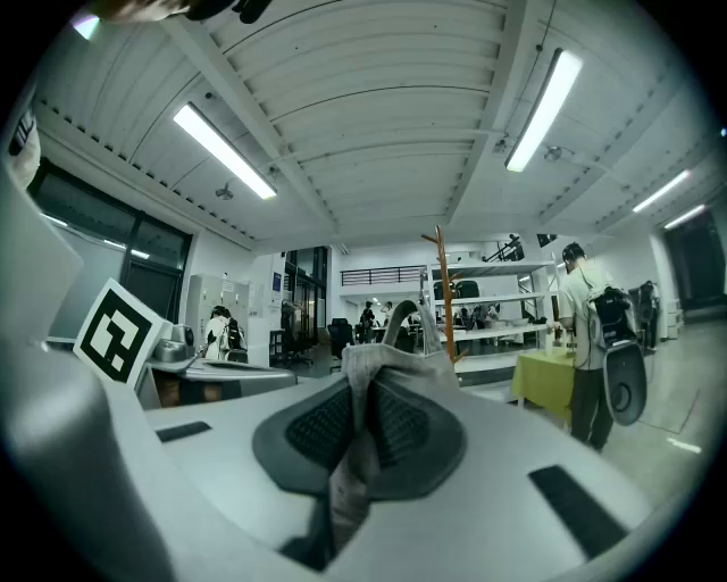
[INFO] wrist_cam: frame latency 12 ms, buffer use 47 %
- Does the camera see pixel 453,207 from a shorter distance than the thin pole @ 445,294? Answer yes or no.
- No.
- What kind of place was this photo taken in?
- It is a large indoor workspace with white walls, a ribbed ceiling and long strip lights.
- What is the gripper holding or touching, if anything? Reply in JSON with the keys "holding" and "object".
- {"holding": true, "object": "grey fabric item with a loop or strap"}
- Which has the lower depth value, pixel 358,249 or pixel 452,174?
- Pixel 452,174.
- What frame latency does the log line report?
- 12 ms
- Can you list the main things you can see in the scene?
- There are white shelves, a wooden coat stand, a table with a yellow-green cover, office chairs, a black-and-white square marker, and people wearing backpacks.
